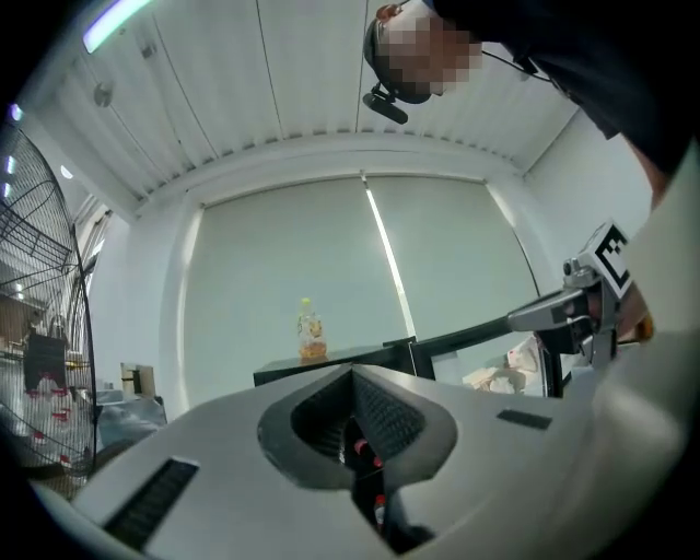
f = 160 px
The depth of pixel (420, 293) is 1133 mm.
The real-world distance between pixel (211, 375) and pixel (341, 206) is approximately 1704 mm.
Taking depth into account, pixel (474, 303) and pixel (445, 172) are 1469 mm apart.
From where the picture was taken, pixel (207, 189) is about 1247 mm away.
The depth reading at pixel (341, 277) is 1151 mm.
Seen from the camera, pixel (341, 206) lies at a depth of 1347 mm.
